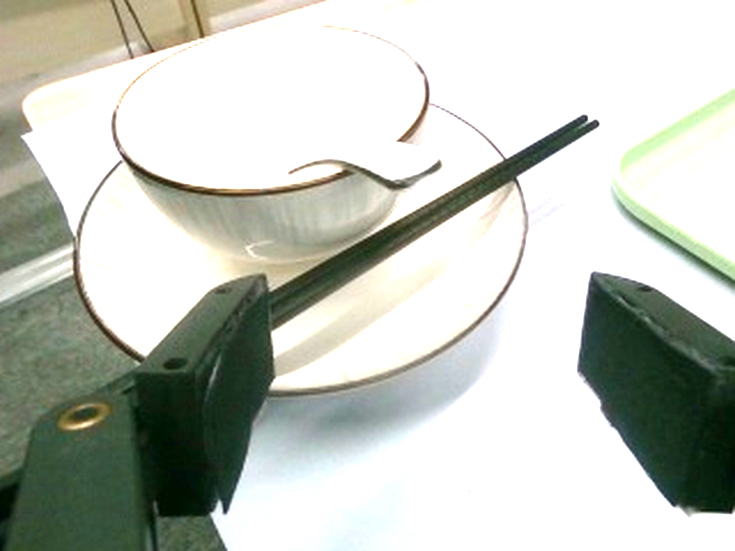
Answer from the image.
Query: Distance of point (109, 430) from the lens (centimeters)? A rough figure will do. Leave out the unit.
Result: 6
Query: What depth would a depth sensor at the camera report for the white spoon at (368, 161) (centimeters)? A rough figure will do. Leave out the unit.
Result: 14
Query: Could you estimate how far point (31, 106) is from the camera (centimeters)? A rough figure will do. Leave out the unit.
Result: 36
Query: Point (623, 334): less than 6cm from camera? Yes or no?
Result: no
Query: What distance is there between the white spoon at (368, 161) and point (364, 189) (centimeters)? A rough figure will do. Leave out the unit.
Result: 2
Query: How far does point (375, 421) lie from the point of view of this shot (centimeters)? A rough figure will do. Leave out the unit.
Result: 17
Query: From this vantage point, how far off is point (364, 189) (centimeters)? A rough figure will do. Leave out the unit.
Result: 16
